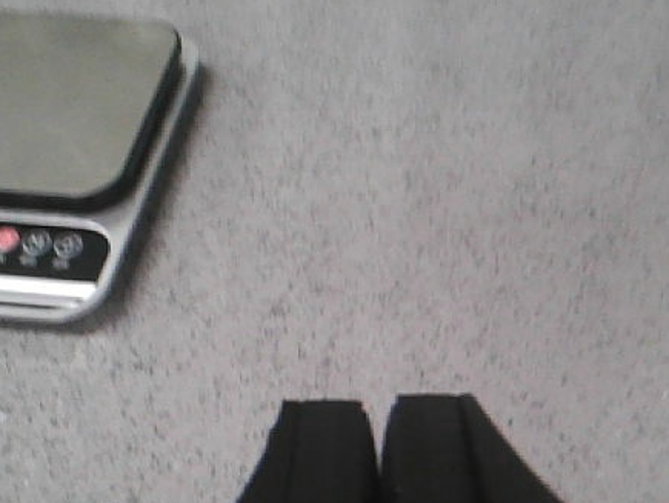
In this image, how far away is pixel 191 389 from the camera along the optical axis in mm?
322

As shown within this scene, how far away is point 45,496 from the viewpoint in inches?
11.58

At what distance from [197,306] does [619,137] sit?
0.251m

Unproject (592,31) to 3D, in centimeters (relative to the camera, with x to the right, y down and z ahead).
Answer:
(16.8, -14.3, 49.0)

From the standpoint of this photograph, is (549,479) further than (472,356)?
No

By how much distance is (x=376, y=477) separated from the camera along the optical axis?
9.5 centimetres

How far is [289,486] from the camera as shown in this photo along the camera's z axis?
88 millimetres

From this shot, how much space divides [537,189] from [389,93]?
11.0 centimetres

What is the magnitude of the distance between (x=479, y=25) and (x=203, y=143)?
20.3cm

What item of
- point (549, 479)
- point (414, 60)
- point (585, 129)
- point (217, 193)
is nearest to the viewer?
point (549, 479)

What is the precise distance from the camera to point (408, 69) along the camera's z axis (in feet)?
1.522

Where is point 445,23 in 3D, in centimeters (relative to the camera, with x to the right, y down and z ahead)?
(7.3, -15.0, 49.6)

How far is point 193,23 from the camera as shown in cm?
49.5

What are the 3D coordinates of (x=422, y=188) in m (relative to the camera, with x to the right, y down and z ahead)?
(0.046, -0.033, 0.398)

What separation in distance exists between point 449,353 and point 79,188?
0.601ft

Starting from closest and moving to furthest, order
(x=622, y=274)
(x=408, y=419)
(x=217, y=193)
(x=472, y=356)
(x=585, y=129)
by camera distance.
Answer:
(x=408, y=419) → (x=472, y=356) → (x=622, y=274) → (x=217, y=193) → (x=585, y=129)

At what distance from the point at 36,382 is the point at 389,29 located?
0.999 ft

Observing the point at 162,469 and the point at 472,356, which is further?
the point at 472,356

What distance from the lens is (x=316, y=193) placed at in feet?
1.299

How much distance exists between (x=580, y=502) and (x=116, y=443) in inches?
7.22

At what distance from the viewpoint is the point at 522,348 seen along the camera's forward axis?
0.334 meters

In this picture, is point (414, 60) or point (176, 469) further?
point (414, 60)

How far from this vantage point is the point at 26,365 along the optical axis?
33.1 cm
